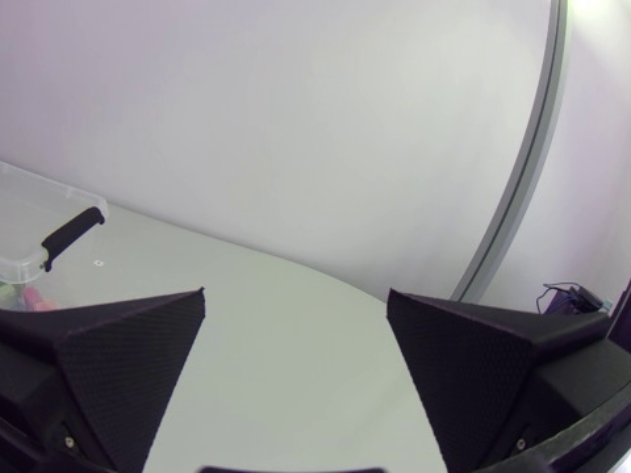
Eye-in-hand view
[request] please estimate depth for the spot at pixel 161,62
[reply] 53.4 centimetres
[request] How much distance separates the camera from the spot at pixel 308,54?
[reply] 57.8 centimetres
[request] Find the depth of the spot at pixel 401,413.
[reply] 40.4 centimetres
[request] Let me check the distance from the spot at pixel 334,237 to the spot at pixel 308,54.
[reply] 45.8 centimetres
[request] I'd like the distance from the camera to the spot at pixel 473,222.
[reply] 83.3 centimetres
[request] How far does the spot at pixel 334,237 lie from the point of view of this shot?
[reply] 77.9 centimetres
